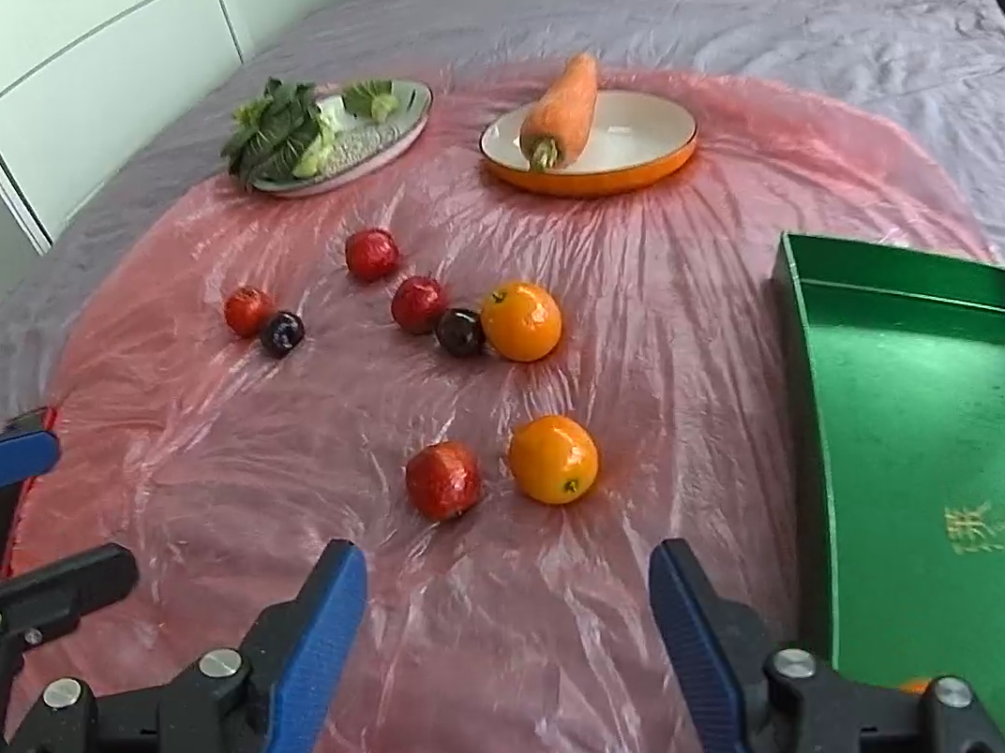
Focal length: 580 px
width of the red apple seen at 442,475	1.3 inches
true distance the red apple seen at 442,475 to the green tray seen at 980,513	9.9 inches
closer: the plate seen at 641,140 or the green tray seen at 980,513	The green tray
